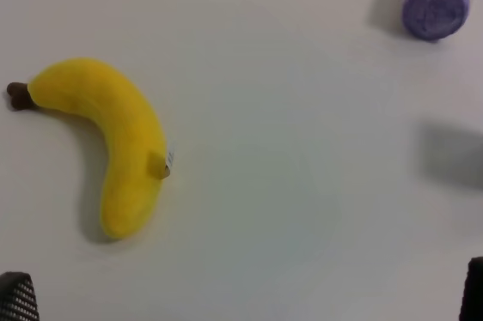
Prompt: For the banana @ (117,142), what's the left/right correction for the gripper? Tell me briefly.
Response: For the banana @ (117,142): 7.7 centimeters left.

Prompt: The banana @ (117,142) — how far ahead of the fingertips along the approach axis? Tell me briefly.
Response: About 22.5 centimeters.

